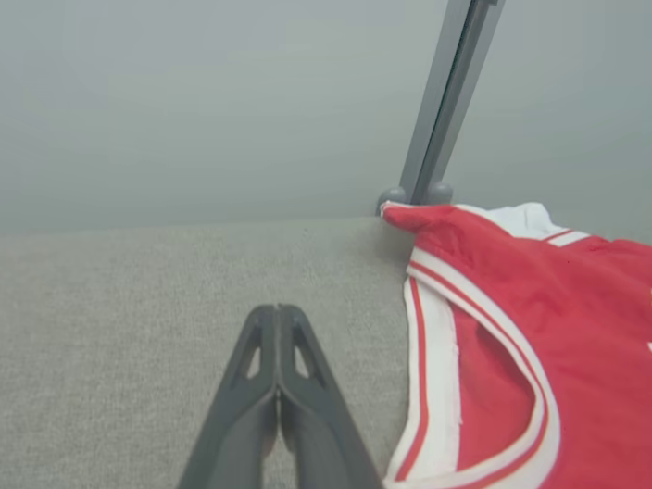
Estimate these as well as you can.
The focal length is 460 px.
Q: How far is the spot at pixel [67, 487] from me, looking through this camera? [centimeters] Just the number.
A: 14.8
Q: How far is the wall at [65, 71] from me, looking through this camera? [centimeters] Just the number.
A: 43.1
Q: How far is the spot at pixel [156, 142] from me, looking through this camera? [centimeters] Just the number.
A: 50.3
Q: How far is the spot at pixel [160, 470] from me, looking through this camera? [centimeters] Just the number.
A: 15.7
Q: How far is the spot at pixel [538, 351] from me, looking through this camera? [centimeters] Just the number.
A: 21.9
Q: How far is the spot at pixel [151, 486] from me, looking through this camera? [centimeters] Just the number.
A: 15.2
